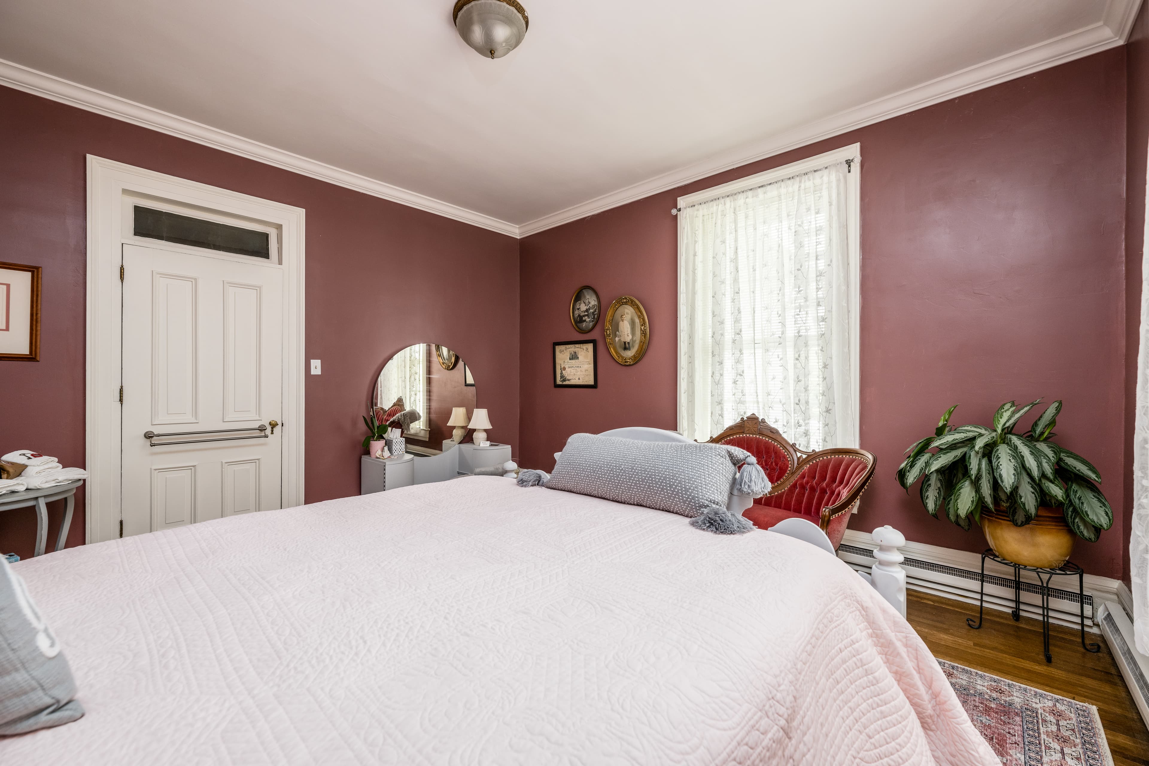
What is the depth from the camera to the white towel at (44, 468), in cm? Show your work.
Opposite edges: (20, 474), (62, 468)
Actual span across the view ~ 19.6 cm
Span in the image = sqrt((62 - 20)**2 + (474 - 468)**2) = 42 px
Focal length ~ 500 px
Depth = focal length * actual span / span in the image = 500 * 19.6 / 42 = 233.3 cm
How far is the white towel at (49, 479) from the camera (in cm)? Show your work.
Opposite edges: (23, 482), (86, 471)
Actual span across the view ~ 30.1 cm
Span in the image = sqrt((86 - 23)**2 + (482 - 471)**2) = 64 px
Depth = focal length * actual span / span in the image = 500 * 30.1 / 64 = 235.2 cm
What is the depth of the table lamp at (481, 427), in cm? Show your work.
Opposite edges: (475, 408), (486, 446)
Actual span across the view ~ 33.6 cm
Span in the image = sqrt((486 - 475)**2 + (446 - 408)**2) = 40 px
Depth = focal length * actual span / span in the image = 500 * 33.6 / 40 = 420.0 cm
